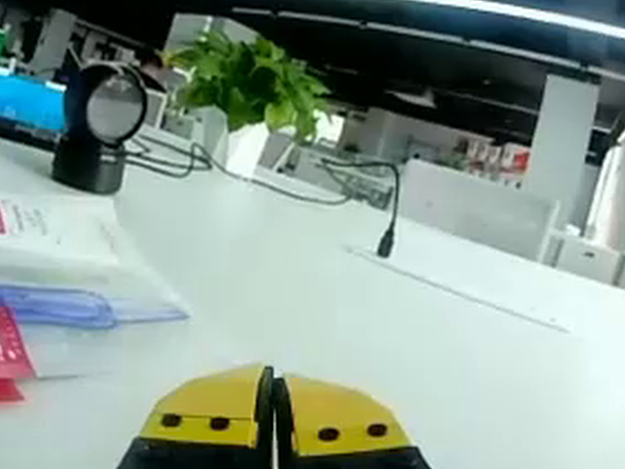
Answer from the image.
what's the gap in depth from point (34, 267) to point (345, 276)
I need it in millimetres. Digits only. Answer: 243
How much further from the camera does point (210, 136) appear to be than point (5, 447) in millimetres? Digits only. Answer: 930
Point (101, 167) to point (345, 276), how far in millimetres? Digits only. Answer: 271
